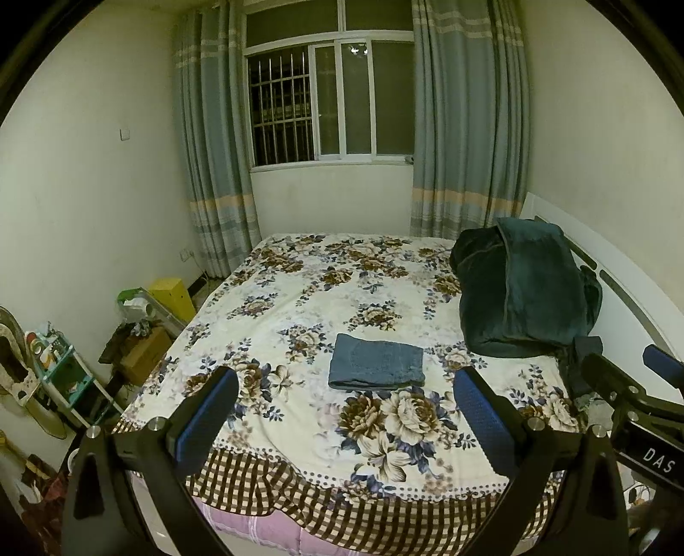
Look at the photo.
What's the distance from my viewpoint to pixel column 428, row 88? Roughly 1299 millimeters.
What's the distance from my viewpoint to pixel column 551, row 326? Roughly 740 millimeters.
What's the distance from my viewpoint to pixel column 519, row 355? Roughly 838 millimeters.
What's the distance from my viewpoint to pixel column 302, row 302? Roughly 1212 millimeters.
What's the distance from my viewpoint to pixel column 185, row 363? Roughly 885 millimeters.
